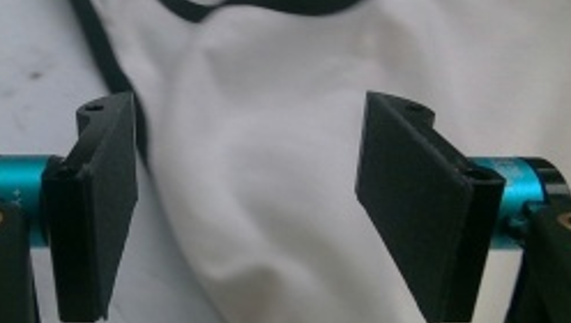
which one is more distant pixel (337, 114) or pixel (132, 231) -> Pixel (337, 114).
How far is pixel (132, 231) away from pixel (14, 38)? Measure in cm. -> 10.0 centimeters.
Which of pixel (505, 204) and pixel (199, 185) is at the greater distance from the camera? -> Pixel (199, 185).
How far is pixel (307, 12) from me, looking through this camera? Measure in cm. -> 22.3 centimeters.
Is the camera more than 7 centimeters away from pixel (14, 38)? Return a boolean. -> True
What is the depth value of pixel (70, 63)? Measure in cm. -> 18.7 centimeters.
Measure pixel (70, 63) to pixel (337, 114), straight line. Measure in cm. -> 10.8 centimeters.
